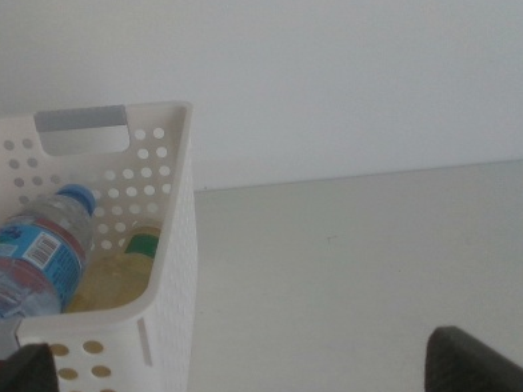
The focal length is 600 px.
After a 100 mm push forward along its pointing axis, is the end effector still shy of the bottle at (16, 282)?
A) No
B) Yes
B
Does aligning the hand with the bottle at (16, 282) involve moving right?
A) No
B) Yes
A
